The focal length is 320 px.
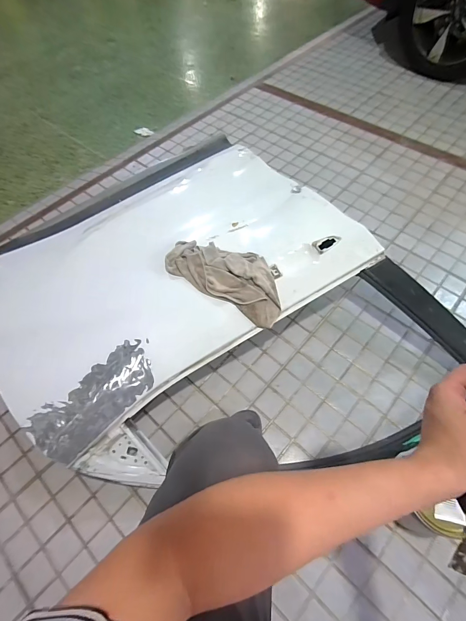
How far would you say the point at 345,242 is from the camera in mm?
964

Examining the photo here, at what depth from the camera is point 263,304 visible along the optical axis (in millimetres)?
894

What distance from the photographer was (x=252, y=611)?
1.083 ft

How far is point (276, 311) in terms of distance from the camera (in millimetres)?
908

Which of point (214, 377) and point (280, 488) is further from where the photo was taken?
point (214, 377)

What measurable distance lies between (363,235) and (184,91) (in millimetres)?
2142

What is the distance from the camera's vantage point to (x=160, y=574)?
241 mm

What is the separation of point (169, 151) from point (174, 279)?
3.547ft

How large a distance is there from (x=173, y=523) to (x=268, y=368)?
77.2 centimetres

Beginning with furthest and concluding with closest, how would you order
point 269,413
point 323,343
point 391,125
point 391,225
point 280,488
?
point 391,125 > point 391,225 > point 323,343 > point 269,413 > point 280,488

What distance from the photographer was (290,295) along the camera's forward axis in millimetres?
926

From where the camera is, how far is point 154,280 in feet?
3.176

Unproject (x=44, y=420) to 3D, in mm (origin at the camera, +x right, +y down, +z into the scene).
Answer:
(-484, 282, 817)

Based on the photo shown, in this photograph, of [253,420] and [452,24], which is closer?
[253,420]

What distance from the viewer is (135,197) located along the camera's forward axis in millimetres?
1269

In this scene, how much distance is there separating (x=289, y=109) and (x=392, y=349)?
1.629 meters

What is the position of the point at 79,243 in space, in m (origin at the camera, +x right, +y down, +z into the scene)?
(-0.548, -0.238, 1.137)

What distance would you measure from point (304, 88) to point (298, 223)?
1636 millimetres

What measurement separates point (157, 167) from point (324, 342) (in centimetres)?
102.2

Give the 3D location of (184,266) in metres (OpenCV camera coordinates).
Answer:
(-0.144, -0.129, 0.942)

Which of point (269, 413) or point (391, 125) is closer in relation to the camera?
point (269, 413)

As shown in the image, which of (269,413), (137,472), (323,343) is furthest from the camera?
(323,343)

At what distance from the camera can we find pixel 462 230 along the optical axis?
133.6 cm
